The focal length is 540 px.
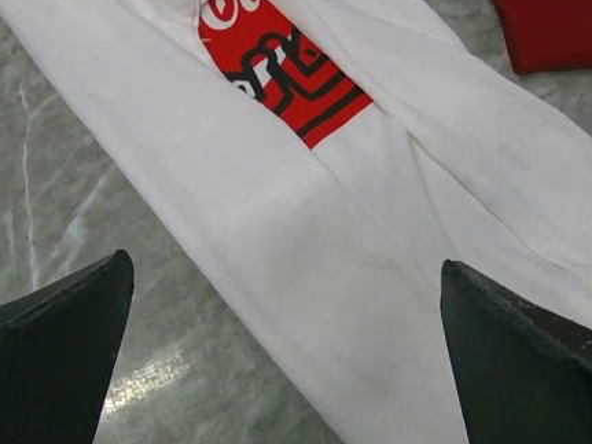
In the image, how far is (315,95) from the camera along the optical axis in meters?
0.392

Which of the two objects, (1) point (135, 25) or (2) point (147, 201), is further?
(1) point (135, 25)

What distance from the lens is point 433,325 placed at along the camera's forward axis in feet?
1.105

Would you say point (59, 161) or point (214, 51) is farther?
point (214, 51)

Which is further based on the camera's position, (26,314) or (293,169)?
(293,169)

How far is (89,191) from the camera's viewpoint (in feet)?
1.168

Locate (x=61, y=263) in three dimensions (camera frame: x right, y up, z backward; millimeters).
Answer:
(-146, -26, -337)

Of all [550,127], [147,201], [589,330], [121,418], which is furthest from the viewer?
[550,127]

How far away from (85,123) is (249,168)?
0.385 ft

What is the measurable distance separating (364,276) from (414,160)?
9.5 centimetres

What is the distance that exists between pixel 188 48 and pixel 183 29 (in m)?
0.018

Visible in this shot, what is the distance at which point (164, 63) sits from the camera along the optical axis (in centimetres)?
38.2

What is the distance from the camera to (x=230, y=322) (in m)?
0.331

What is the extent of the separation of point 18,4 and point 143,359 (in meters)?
0.277

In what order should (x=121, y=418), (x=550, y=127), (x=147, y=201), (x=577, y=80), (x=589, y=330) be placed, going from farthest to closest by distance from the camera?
(x=577, y=80), (x=550, y=127), (x=147, y=201), (x=121, y=418), (x=589, y=330)

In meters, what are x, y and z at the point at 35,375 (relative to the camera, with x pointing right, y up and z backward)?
(-0.048, -0.028, -0.099)

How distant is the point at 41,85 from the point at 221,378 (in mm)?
244

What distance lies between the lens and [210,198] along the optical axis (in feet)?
1.171

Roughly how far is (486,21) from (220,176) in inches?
10.16

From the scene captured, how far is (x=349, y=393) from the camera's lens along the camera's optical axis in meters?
0.319

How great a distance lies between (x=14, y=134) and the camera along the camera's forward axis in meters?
0.368

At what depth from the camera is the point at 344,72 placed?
0.396 metres

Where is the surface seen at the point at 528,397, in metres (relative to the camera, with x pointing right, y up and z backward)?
(0.040, -0.030, -0.091)
